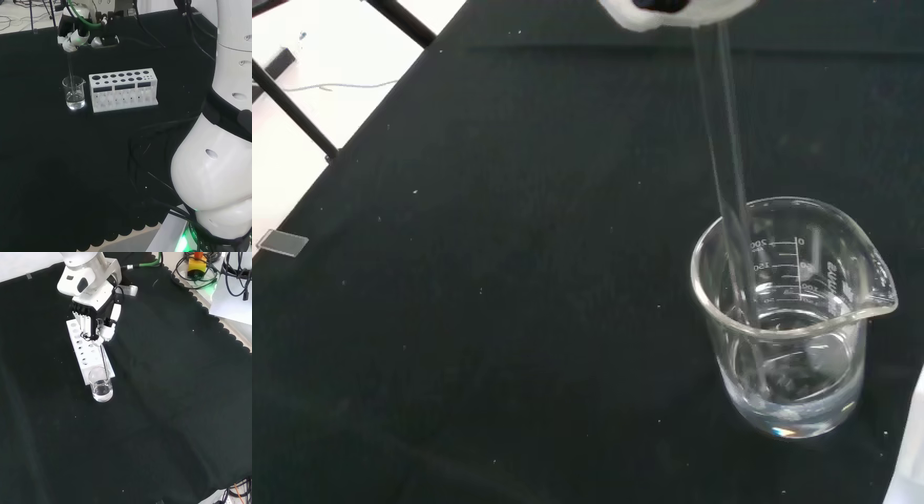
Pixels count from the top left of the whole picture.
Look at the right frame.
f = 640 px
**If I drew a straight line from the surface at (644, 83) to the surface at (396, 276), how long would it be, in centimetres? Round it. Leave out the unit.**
24

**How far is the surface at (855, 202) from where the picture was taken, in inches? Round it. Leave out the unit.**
15

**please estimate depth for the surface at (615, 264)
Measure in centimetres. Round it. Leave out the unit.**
40

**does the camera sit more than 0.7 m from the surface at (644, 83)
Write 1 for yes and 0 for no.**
0

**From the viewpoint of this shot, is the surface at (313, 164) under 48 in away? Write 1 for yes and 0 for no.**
0

